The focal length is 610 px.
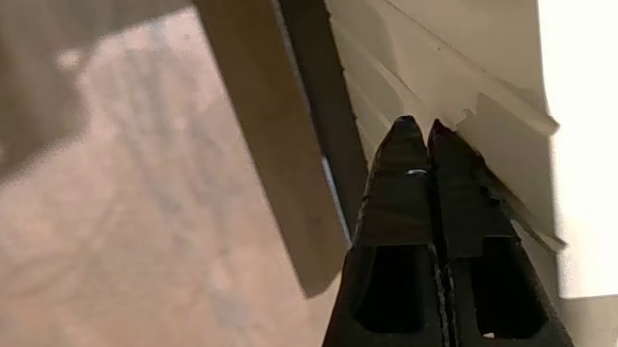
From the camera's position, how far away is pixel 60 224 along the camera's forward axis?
531 millimetres

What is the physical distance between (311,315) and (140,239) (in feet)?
0.65

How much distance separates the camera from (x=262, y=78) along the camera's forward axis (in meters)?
0.52

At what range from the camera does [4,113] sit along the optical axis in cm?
48.1

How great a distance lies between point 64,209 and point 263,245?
0.575ft

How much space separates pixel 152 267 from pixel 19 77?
0.651 ft

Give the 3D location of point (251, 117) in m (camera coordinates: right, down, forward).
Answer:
(-0.047, -0.047, 0.530)

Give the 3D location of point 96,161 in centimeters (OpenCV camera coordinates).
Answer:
(-16.9, -0.9, 51.5)

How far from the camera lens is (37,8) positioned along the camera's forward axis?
45.4 centimetres

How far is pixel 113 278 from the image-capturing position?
0.57 m

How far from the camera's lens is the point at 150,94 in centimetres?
50.0

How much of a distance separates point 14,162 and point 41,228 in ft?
0.20

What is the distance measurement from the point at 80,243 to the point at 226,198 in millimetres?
127

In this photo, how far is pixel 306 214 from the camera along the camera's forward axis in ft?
1.93

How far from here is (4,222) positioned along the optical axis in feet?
1.70

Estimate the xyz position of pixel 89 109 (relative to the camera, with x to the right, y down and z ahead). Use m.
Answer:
(-0.168, -0.049, 0.494)

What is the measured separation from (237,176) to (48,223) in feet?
0.52

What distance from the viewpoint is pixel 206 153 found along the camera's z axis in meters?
0.54
